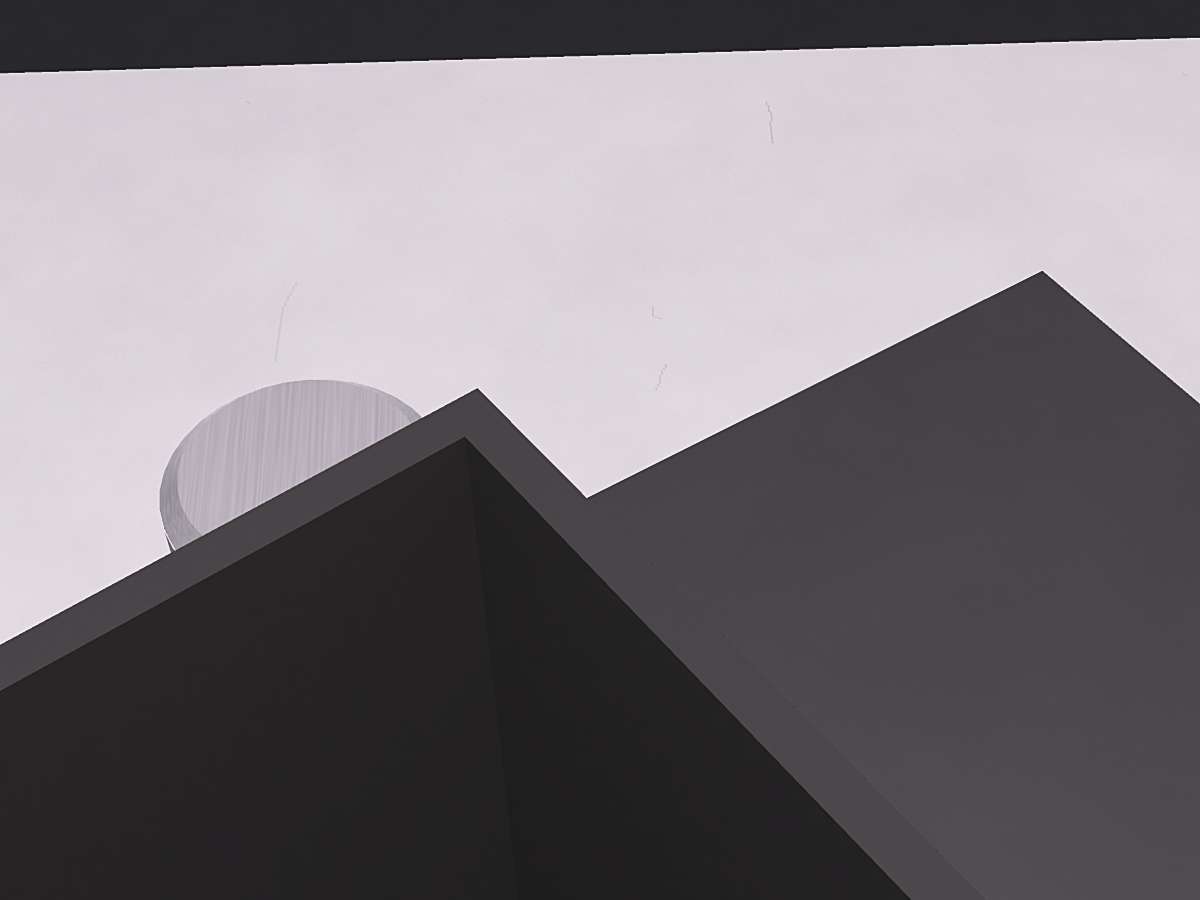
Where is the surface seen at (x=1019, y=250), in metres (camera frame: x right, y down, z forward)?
(0.126, -0.060, 0.599)

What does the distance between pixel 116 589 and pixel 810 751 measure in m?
0.107

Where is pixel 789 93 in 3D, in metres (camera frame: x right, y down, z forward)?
(0.062, -0.117, 0.653)

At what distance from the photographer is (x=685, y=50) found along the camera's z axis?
6.819 feet

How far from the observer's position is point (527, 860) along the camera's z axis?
1.346 ft

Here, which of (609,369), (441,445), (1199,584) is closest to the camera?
(441,445)

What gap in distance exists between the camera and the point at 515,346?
577 mm

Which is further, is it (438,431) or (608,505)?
(608,505)

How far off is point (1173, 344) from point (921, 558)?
146mm

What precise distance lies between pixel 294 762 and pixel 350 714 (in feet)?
0.042

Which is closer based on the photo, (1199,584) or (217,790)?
(217,790)

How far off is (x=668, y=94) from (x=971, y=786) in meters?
0.301

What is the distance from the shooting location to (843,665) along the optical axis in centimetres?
44.8

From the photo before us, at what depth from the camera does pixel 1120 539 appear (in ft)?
1.542

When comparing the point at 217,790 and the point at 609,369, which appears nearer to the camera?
the point at 217,790

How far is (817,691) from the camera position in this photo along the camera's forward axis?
44.3 centimetres

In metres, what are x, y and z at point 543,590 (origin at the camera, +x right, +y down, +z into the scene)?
(-0.009, 0.023, 0.326)

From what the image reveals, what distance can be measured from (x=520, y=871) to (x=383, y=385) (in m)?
0.189

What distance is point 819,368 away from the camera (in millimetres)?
568

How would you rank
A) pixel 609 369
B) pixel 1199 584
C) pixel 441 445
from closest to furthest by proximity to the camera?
pixel 441 445 < pixel 1199 584 < pixel 609 369

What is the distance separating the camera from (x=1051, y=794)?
1.391ft

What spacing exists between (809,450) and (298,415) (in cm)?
15.9

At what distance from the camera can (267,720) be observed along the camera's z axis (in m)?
0.336
